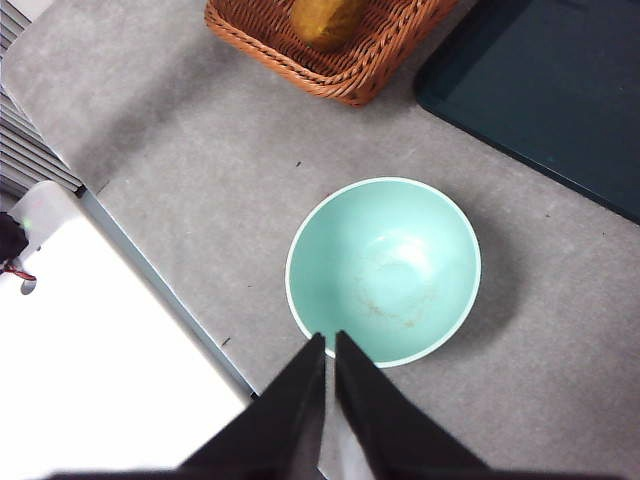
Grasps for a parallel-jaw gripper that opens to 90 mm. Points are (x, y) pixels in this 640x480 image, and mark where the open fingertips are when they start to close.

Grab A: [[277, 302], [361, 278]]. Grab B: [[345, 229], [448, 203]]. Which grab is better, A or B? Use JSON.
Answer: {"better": "A", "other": "finger_hits_object"}

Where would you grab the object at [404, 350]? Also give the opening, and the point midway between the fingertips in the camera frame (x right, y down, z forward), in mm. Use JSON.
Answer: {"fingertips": [[412, 257], [475, 214]], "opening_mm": 50, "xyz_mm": [77, -2, 301]}

